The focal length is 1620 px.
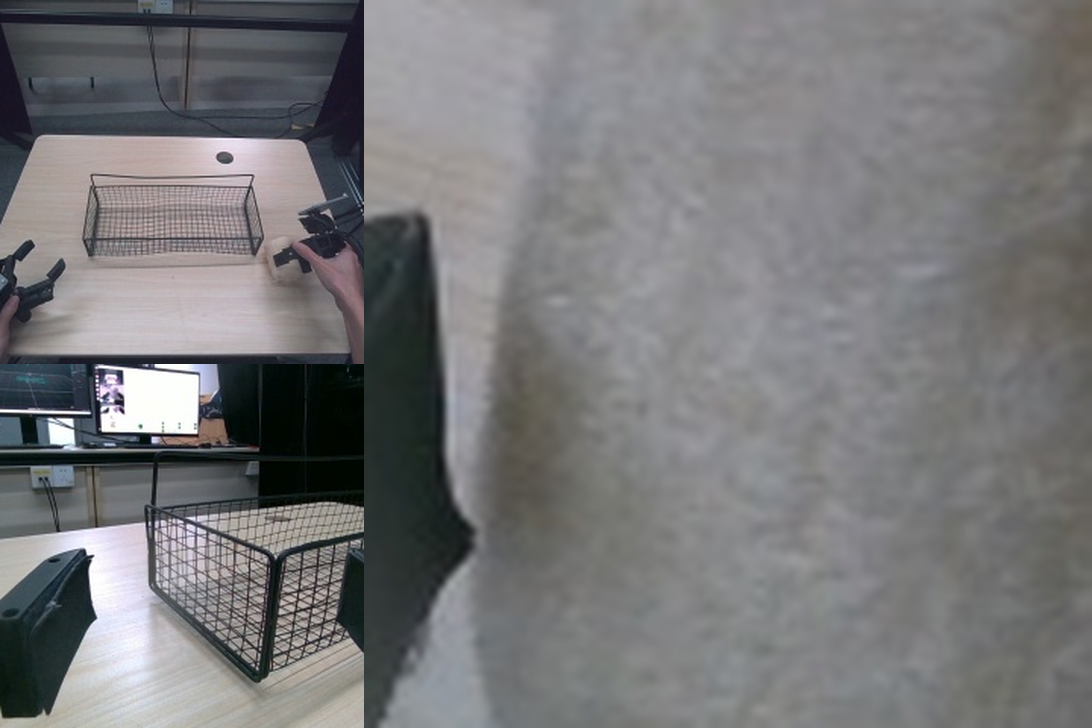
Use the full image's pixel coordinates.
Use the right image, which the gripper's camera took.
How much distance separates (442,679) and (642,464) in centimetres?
10.0

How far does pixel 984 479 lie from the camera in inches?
2.89

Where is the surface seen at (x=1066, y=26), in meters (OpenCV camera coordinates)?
(0.014, -0.014, 0.065)

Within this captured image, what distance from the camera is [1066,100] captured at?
0.067 meters

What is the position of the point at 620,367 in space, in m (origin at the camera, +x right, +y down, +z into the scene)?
(-0.005, 0.000, 0.080)

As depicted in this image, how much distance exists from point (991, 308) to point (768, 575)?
1.7 centimetres

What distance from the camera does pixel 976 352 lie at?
0.072m

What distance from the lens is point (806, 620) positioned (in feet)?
0.255

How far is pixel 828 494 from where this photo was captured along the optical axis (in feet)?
0.248

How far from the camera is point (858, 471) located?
0.075 metres

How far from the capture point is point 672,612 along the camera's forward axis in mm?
81

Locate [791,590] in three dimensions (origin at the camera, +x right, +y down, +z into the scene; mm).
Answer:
(3, 11, 78)

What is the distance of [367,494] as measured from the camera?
0.283ft

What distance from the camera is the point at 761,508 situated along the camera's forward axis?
0.253 feet
